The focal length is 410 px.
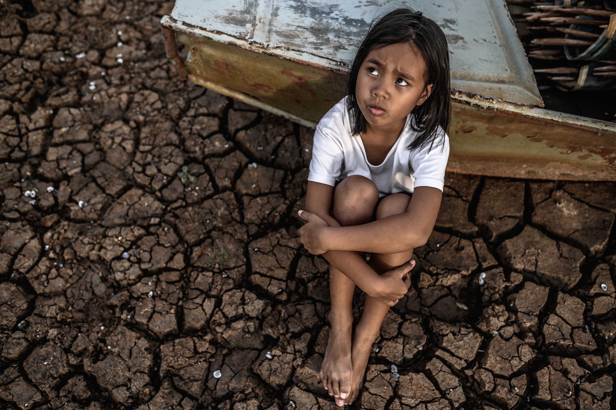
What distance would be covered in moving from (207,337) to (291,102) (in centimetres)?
138

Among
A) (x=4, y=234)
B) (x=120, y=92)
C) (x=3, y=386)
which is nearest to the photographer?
(x=3, y=386)

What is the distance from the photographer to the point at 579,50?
2.24m

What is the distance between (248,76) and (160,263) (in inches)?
45.5

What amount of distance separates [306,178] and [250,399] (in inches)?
49.8

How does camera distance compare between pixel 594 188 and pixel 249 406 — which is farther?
pixel 594 188

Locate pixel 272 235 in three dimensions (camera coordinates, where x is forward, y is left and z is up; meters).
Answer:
(2.36, 0.21, -0.18)

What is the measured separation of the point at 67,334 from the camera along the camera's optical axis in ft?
6.70

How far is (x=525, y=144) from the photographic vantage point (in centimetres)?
213

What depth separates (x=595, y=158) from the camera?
214 centimetres

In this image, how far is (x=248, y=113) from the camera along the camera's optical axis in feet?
8.98

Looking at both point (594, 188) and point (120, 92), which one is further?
point (120, 92)

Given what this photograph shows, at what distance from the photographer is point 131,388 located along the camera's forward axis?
1932 mm

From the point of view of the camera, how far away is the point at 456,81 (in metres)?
1.93

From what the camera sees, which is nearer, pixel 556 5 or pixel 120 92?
pixel 556 5

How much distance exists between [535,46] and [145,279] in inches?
104

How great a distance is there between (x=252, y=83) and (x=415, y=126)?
3.30 ft

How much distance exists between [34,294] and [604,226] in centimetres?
315

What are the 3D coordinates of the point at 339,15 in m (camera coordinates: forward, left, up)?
(2.14, -0.17, 1.00)

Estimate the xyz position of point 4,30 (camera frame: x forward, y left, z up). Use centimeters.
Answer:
(303, 227, 130)

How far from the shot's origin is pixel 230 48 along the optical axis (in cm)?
210

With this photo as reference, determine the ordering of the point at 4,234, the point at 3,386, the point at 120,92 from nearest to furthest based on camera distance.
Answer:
the point at 3,386 → the point at 4,234 → the point at 120,92

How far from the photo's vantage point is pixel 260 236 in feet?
7.80
